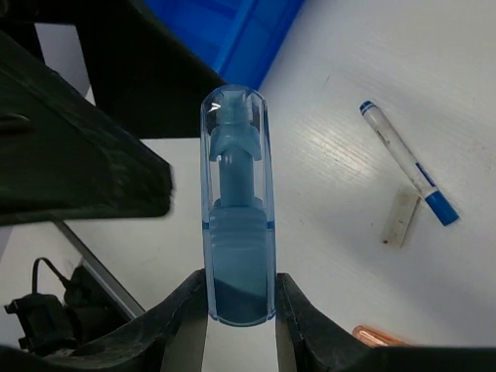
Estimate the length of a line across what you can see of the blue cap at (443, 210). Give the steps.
True span ≈ 3.0 cm
Endpoints: (431, 194), (452, 222)
Span in pixels = √((452 - 431)² + (222 - 194)²) = 35 px
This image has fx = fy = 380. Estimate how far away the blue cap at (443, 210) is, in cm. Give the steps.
Depth = focal length · true span / span in pixels = 380 · 3.0 / 35 = 32.6 cm
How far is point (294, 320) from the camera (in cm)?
9.6
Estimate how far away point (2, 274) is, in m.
0.73
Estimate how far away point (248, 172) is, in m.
0.12
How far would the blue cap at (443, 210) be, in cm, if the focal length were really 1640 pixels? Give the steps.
Depth = focal length · true span / span in pixels = 1640 · 3.0 / 35 = 140.6 cm
